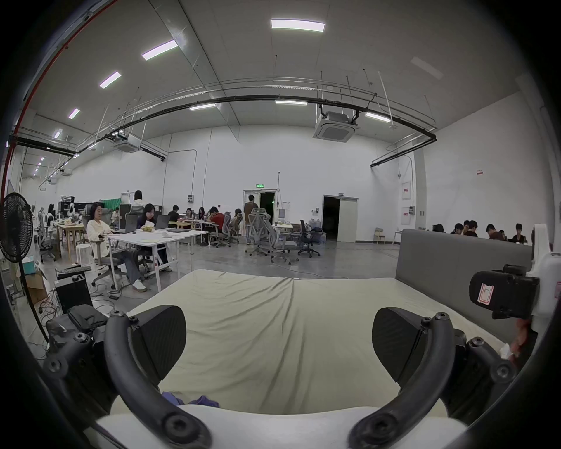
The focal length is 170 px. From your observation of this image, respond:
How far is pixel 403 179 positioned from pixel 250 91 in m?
7.727

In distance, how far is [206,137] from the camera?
701.8 centimetres

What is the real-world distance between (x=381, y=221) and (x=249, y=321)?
8.096m

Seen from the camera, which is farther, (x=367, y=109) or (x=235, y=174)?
(x=235, y=174)

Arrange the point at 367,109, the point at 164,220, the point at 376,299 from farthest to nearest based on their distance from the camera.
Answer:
the point at 367,109
the point at 164,220
the point at 376,299

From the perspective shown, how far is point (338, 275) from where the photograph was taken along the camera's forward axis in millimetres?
3023

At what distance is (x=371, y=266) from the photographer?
358.0cm

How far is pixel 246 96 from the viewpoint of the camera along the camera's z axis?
3.041m

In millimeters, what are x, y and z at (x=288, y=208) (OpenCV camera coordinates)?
(338, -747, 7200)

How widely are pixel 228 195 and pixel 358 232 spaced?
20.512ft

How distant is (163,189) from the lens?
23.617 ft

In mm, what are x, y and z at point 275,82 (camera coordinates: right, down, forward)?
(-162, -4306, 3819)

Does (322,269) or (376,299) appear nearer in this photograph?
(376,299)

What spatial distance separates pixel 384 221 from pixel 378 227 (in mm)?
492

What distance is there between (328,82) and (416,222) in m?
6.488

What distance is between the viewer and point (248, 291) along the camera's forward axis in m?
1.120

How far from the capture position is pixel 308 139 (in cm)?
695.2

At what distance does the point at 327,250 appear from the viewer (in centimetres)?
534.6

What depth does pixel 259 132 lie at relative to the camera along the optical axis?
6973mm

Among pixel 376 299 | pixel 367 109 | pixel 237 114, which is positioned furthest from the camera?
pixel 237 114

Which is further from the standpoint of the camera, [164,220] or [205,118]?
[205,118]

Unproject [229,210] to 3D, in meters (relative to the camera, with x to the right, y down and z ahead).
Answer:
(-2.324, -0.669, 7.257)

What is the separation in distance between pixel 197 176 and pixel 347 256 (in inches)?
286.60
